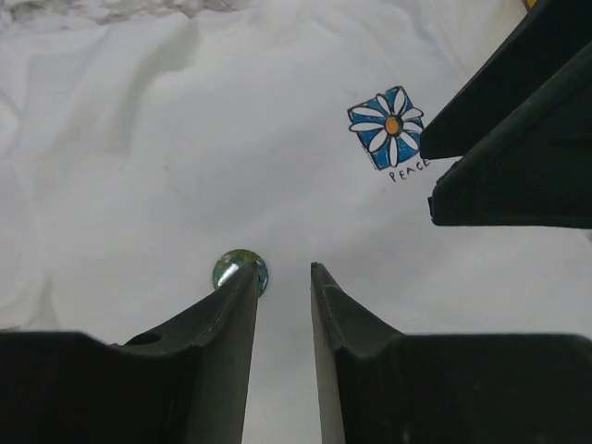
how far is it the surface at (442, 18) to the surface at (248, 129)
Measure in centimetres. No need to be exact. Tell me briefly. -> Taking depth into account, the surface at (442, 18) and the surface at (248, 129) are 28 centimetres apart.
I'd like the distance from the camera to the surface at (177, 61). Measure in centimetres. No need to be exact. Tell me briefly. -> In this image, the depth of the surface at (177, 61) is roughly 31 centimetres.
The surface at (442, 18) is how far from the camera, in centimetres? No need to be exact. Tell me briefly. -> From the viewpoint of this photo, the surface at (442, 18) is 41 centimetres away.
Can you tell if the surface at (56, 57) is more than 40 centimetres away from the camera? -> no
